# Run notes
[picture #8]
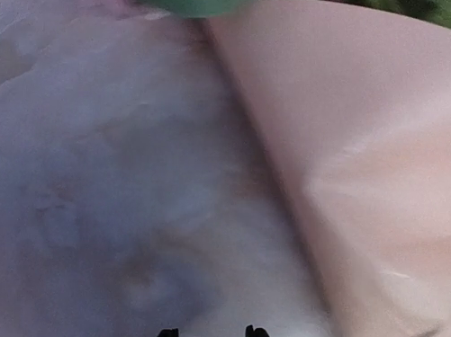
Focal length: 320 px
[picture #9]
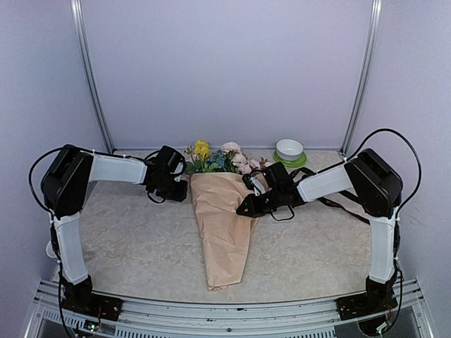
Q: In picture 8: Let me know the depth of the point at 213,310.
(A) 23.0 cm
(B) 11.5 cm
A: B
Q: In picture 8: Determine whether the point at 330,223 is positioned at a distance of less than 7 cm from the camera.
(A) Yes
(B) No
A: B
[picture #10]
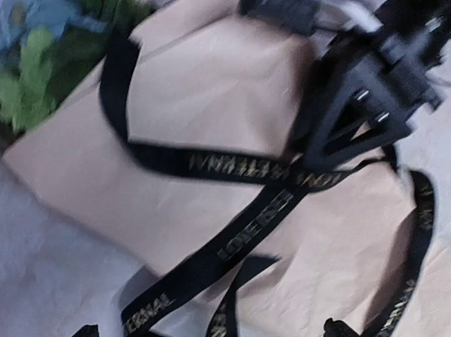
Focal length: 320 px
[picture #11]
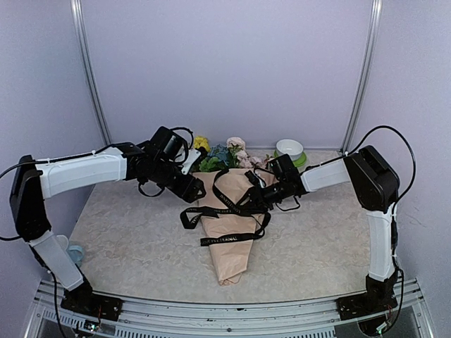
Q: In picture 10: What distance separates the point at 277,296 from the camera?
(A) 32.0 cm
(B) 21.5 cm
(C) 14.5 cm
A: B
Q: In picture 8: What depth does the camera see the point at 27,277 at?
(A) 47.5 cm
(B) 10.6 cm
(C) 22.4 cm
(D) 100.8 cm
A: B
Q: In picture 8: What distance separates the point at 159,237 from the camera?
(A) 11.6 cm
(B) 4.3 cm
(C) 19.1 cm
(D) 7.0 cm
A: A
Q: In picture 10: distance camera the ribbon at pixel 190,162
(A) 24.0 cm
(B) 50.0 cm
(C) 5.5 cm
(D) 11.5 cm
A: A
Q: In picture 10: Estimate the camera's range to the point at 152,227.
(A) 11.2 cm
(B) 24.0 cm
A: B
